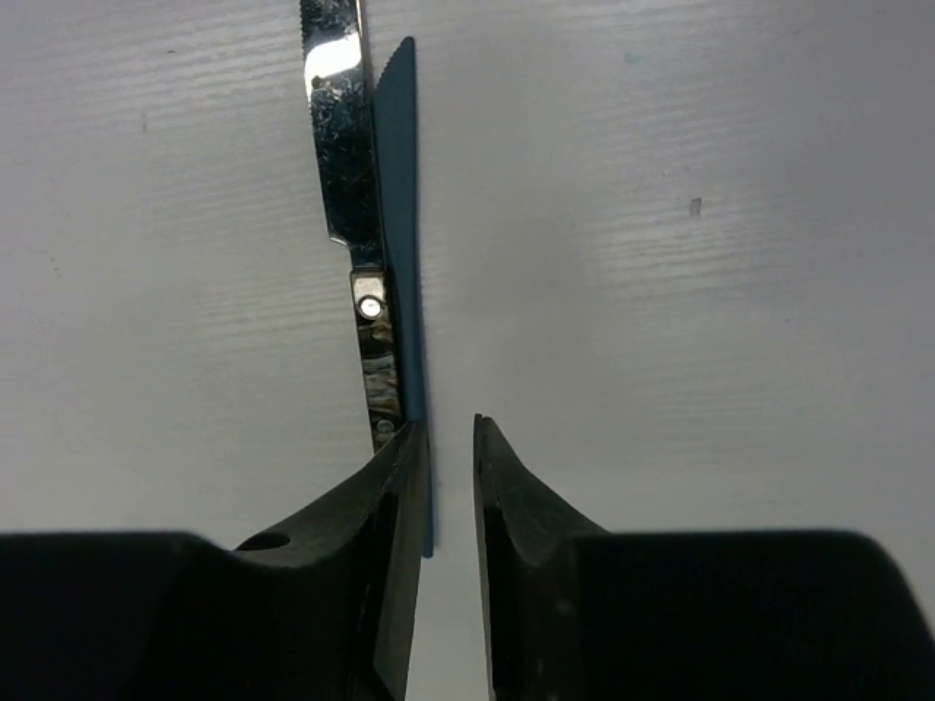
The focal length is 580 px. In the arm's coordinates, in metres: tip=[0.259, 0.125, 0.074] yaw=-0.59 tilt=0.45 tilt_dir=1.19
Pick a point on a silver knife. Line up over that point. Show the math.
Silver knife: at (339, 146)
Spot straight below the gripper: (471, 344)
Offset right in the picture ≈ -0.037 m
Offset up in the picture ≈ 0.066 m
Picture right, in the arm's axes = (cos(yaw), sin(yaw)) = (cos(-0.59), sin(-0.59)) = (0.831, -0.556)
Picture up, in the arm's axes = (-sin(yaw), cos(yaw)) = (0.556, 0.831)
Move = offset right × picture right + offset up × picture up = -0.037 × (0.831, -0.556) + 0.066 × (0.556, 0.831) = (0.006, 0.075) m
Target = tip + move = (0.259, 0.125) + (0.006, 0.075) = (0.265, 0.200) m
Length of the move = √(0.006² + 0.075²) = 0.075 m
Lined up before the move (within 0.02 m)? 0.075 ≥ 0.02, so no
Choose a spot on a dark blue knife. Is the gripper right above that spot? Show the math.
Dark blue knife: at (402, 175)
Spot straight below the gripper: (471, 344)
Offset right in the picture ≈ -0.019 m
Offset up in the picture ≈ 0.057 m
Picture right, in the arm's axes = (cos(yaw), sin(yaw)) = (cos(-0.59), sin(-0.59)) = (0.831, -0.556)
Picture up, in the arm's axes = (-sin(yaw), cos(yaw)) = (0.556, 0.831)
Move = offset right × picture right + offset up × picture up = -0.019 × (0.831, -0.556) + 0.057 × (0.556, 0.831) = (0.016, 0.058) m
Target = tip + move = (0.259, 0.125) + (0.016, 0.058) = (0.275, 0.183) m
Length of the move = √(0.016² + 0.058²) = 0.060 m
Lined up (within 0.02 m)? 0.060 ≥ 0.02, so no
